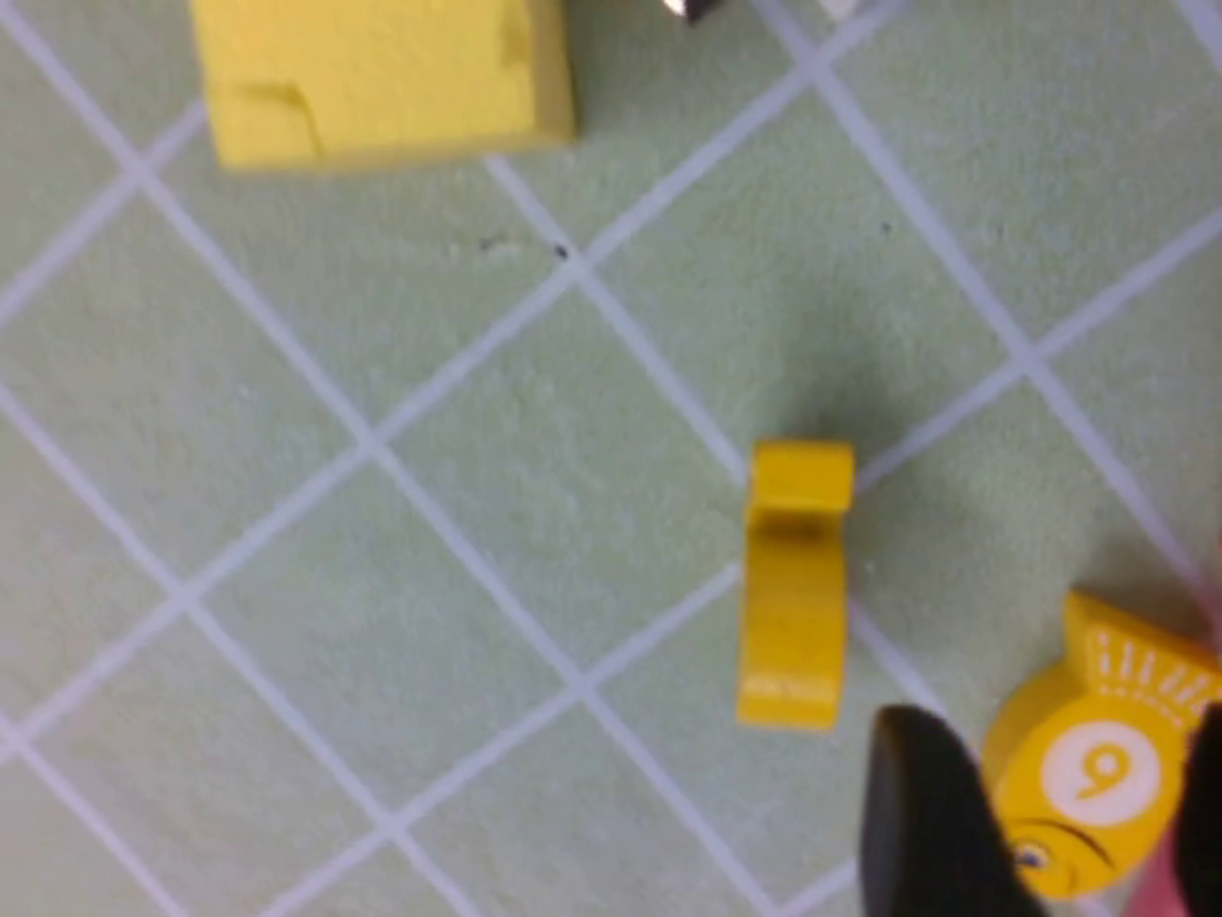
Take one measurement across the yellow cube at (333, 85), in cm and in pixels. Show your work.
True size: about 4.3 cm
Opposite edges: (205, 85), (571, 85)
Size in the image = 571 - 205 = 366 px
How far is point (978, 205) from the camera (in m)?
0.15
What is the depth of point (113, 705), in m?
0.18
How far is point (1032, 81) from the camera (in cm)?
14.4
